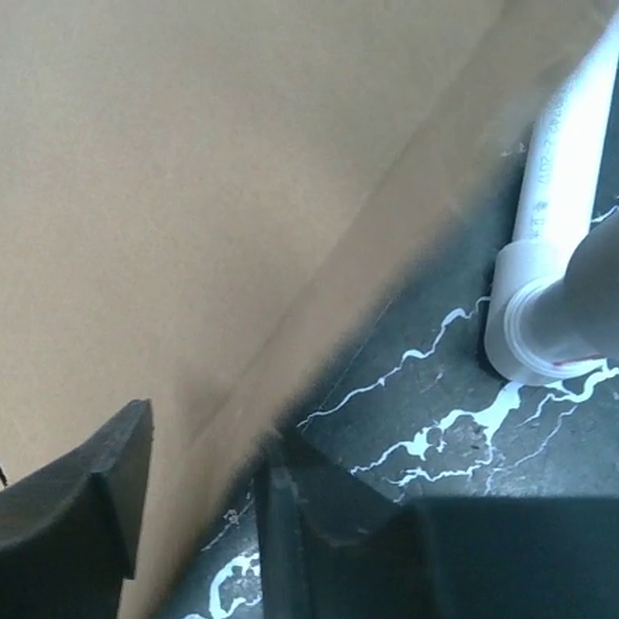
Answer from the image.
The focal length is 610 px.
### To lose sight of the white pipe located at (540, 355) as quickly as possible by panning, which way should the camera go, left or right?
left

### If this photo were flipped horizontally, would the white pipe located at (540, 355) appear on the right or left side of the gripper?
left

### If this image were displayed mirrored, would the part of the cardboard located at (144, 182) show up on the right or left half?
right

